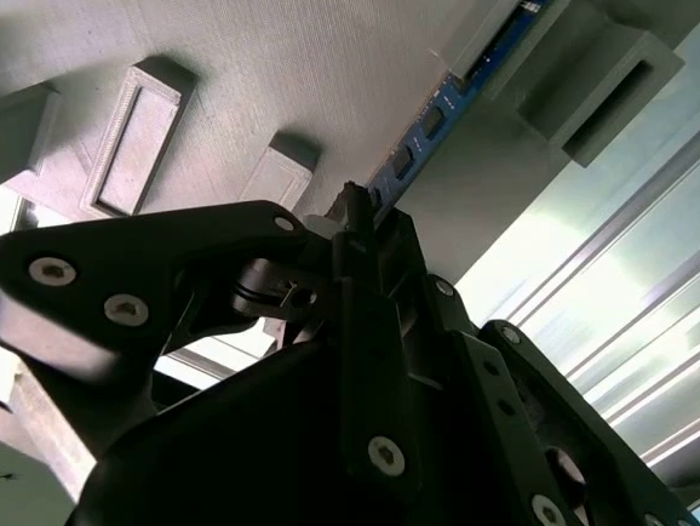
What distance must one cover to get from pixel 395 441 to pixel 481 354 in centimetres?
3.7

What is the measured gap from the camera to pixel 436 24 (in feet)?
0.468

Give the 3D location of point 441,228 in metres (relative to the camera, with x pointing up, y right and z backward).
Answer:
(0.013, 0.034, -0.181)

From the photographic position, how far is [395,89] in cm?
15.3

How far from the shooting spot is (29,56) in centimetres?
14.9

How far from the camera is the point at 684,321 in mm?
208

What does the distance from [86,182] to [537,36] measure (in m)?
0.157

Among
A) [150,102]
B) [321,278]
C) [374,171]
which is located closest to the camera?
[321,278]

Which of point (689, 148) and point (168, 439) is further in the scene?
point (689, 148)

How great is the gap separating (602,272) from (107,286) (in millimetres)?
185

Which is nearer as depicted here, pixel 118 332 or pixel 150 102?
pixel 118 332

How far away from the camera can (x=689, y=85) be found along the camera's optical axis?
0.156m

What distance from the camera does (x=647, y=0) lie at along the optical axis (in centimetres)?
13.9

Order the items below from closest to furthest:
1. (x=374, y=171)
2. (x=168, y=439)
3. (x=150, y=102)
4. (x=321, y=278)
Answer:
(x=168, y=439)
(x=321, y=278)
(x=150, y=102)
(x=374, y=171)

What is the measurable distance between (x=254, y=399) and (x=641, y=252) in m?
0.176

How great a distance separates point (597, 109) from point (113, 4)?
0.146 meters

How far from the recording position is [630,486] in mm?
87

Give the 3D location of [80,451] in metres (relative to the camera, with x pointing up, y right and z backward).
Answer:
(-0.025, -0.036, -0.063)

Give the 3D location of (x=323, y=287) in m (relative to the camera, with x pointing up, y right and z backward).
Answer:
(-0.006, -0.006, -0.110)

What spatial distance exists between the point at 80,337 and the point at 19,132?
122 mm

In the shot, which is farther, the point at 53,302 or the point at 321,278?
the point at 321,278

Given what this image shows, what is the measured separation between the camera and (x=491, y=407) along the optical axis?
0.084m

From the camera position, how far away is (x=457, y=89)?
0.134 meters
